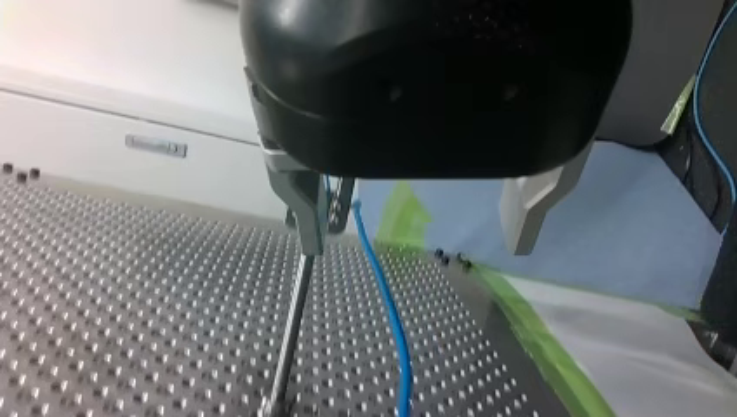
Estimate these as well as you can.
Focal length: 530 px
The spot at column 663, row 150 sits 1130 millimetres from the camera.
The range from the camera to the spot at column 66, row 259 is 414 millimetres.
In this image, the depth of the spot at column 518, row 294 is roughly 607 millimetres.
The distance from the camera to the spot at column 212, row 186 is 1106 millimetres.
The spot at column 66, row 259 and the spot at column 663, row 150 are 1130 millimetres apart.
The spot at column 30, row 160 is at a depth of 1059 millimetres.
